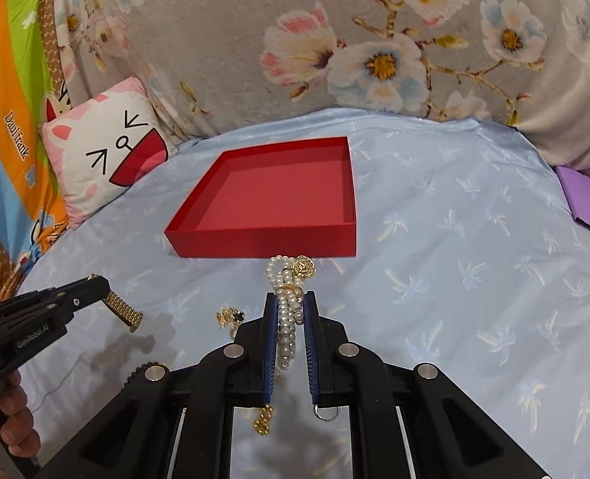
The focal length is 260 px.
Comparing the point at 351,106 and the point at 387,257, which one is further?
the point at 351,106

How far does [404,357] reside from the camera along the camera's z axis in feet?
0.635

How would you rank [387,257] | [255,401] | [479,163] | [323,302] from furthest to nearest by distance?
[479,163] → [387,257] → [323,302] → [255,401]

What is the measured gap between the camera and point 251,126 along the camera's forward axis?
0.599 metres

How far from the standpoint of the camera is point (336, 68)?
0.456 meters

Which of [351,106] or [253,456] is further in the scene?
[351,106]

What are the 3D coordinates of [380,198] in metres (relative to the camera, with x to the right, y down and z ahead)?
(0.124, -0.060, 0.356)

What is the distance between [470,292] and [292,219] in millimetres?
247

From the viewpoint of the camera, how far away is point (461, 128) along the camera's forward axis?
448 mm

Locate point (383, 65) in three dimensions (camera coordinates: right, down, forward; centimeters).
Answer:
(18.5, -36.1, 42.1)

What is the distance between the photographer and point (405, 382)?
0.062 meters

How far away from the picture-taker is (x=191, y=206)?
1.222 ft

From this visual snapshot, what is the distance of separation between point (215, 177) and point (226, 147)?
15.7 cm

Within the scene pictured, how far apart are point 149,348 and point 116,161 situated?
516 millimetres

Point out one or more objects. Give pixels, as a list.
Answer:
- pearl bracelet (288,328)
- watch band (124,312)

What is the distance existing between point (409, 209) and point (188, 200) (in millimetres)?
322

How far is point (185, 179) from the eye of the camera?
525 mm

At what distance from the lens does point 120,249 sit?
383mm
